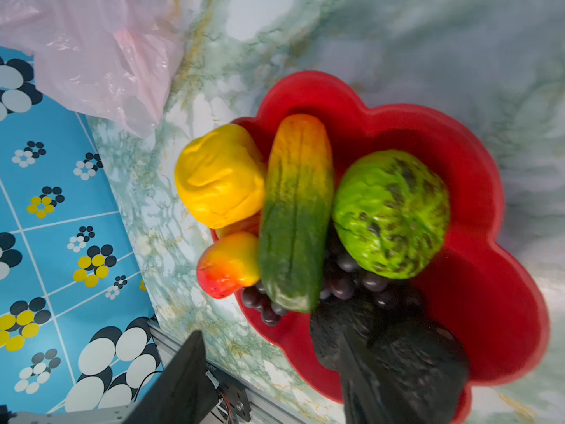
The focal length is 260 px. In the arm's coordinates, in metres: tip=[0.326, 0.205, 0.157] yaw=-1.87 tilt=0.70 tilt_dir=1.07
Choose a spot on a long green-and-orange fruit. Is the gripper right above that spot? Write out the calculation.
Long green-and-orange fruit: pixel (300, 187)
Going straight down, the gripper lands at: (352, 253)
Gap right in the image ≈ -0.038 m
Gap up in the image ≈ 0.030 m
Image right, in the arm's axes = (cos(yaw), sin(yaw)) = (cos(-1.87), sin(-1.87)) = (-0.295, -0.956)
Image up, in the arm's axes = (-sin(yaw), cos(yaw)) = (0.956, -0.295)
Move = gap right · image right + gap up · image up = -0.038 · (-0.295, -0.956) + 0.030 · (0.956, -0.295) = (0.040, 0.027) m
Goal = tip + move = (0.326, 0.205) + (0.040, 0.027) = (0.366, 0.232) m
Distance to move = √(0.040² + 0.027²) = 0.048 m
Lined up (within 0.02 m)? 0.048 ≥ 0.02, so no
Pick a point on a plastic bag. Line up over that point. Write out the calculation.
Plastic bag: pixel (92, 20)
Going straight down, the gripper lands at: (352, 253)
Gap right in the image ≈ -0.289 m
Gap up in the image ≈ 0.150 m
Image right, in the arm's axes = (cos(yaw), sin(yaw)) = (cos(-1.87), sin(-1.87)) = (-0.295, -0.956)
Image up, in the arm's axes = (-sin(yaw), cos(yaw)) = (0.956, -0.295)
Move = gap right · image right + gap up · image up = -0.289 · (-0.295, -0.956) + 0.150 · (0.956, -0.295) = (0.229, 0.232) m
Goal = tip + move = (0.326, 0.205) + (0.229, 0.232) = (0.555, 0.437) m
Distance to move = √(0.229² + 0.232²) = 0.326 m
Lined up before the move (within 0.02 m)? 0.326 ≥ 0.02, so no
